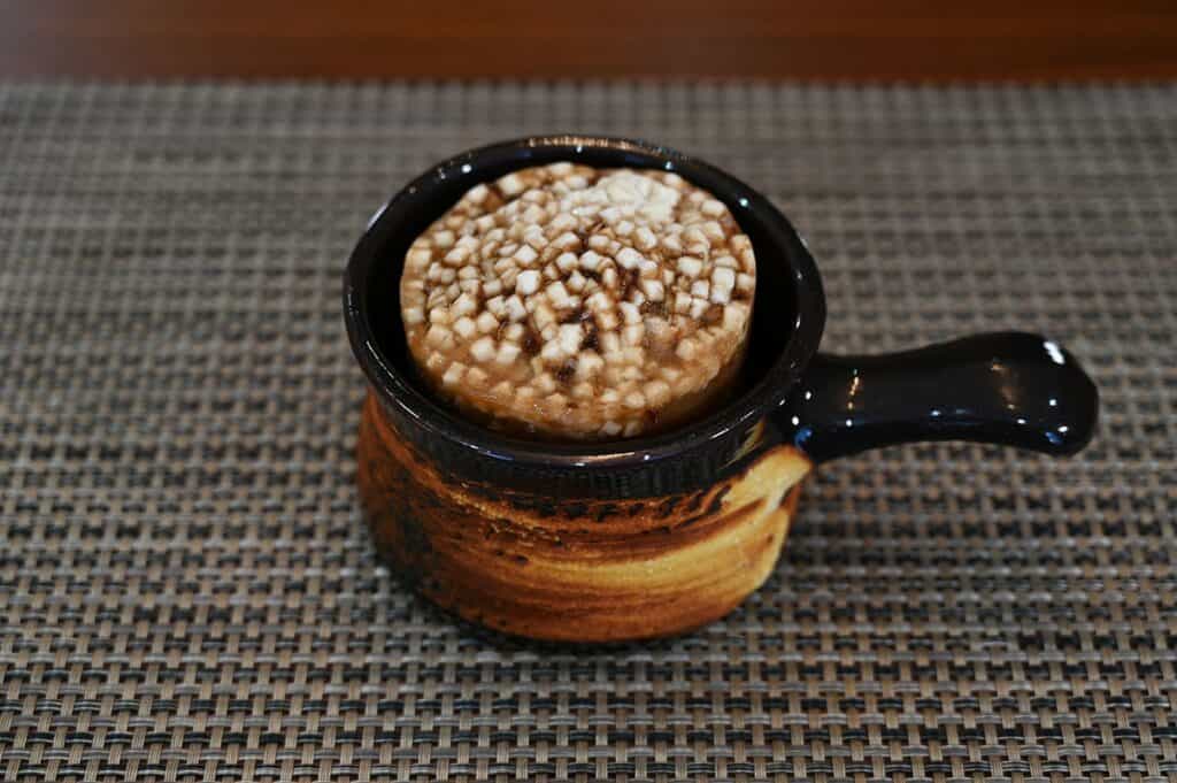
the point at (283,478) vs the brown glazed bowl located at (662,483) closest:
brown glazed bowl located at (662,483)
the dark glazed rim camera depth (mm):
505
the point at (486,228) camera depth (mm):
485
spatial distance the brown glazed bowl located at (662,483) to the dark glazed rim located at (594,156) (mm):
94
